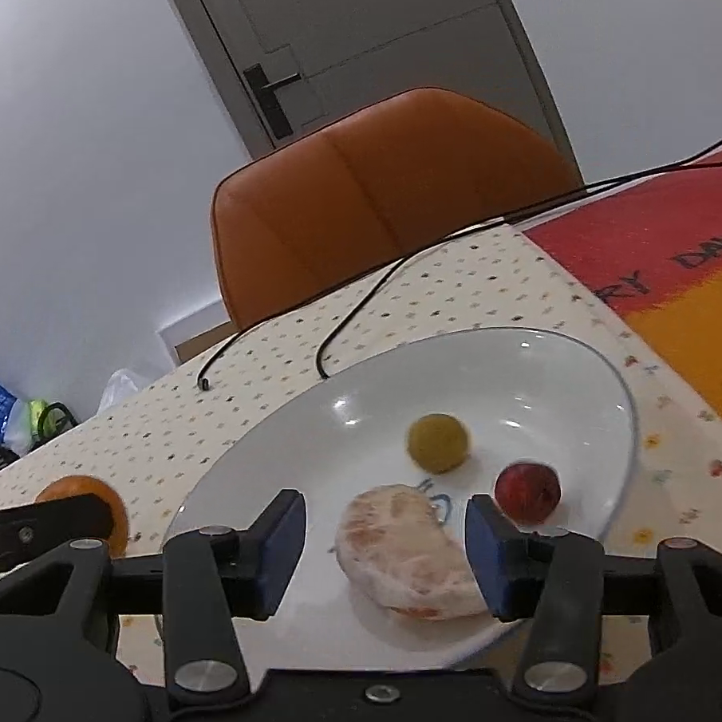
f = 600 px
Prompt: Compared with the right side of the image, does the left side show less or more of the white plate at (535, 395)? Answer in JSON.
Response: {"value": "less"}

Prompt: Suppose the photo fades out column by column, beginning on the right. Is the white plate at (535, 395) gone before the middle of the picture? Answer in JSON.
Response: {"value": "yes"}

